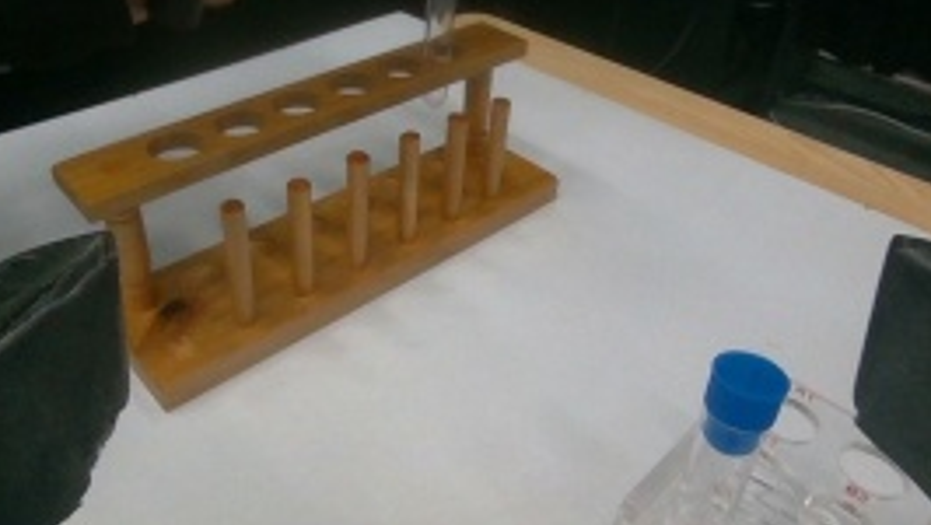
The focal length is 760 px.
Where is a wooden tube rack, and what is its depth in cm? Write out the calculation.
Pixel: (236, 299)
Edge pixels: (280, 88), (368, 298)
Span in pixels = sqrt((368 - 280)^2 + (298 - 88)^2) = 228 px
True span: about 10.3 cm
Depth = focal length * true span / span in pixels = 760 * 10.3 / 228 = 34.3 cm
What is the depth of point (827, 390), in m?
0.320
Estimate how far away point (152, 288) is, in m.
0.326
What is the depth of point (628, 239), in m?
0.404
